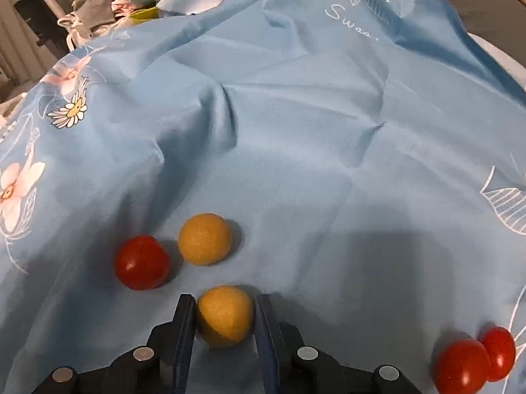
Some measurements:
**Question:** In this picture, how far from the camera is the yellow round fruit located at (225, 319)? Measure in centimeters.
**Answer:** Around 10.4 centimeters

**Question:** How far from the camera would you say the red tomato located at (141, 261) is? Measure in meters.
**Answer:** Around 0.124 meters

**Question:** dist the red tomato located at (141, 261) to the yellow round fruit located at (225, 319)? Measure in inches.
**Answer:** Around 1.9 inches

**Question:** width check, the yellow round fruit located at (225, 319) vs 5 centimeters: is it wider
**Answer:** No

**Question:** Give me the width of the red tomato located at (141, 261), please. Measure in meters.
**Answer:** Around 0.028 meters

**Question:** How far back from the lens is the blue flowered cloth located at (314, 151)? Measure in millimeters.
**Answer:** Around 158 millimeters

